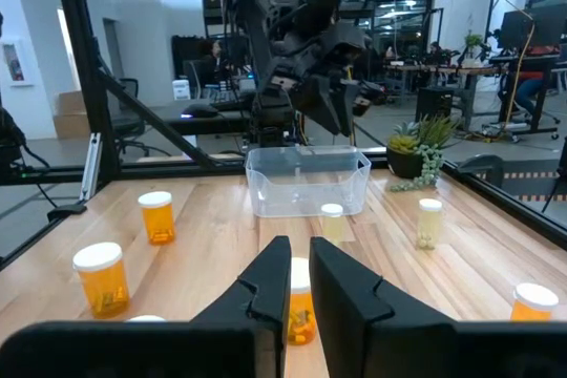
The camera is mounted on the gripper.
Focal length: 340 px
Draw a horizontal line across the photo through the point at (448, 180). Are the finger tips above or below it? The finger tips appear below the point at (448, 180) in the photo.
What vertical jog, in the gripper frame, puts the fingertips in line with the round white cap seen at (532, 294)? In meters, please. It's 0.111 meters down.
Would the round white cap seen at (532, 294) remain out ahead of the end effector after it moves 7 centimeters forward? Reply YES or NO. YES.
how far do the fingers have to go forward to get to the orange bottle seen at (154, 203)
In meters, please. I'd say 0.332 meters.
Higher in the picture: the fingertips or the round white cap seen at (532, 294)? In the picture, the fingertips appear higher than the round white cap seen at (532, 294).
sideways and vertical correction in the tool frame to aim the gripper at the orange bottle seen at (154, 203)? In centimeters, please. It's 16.8 centimeters to the left and 12.1 centimeters down.
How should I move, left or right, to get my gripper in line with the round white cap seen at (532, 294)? Right for the round white cap seen at (532, 294).
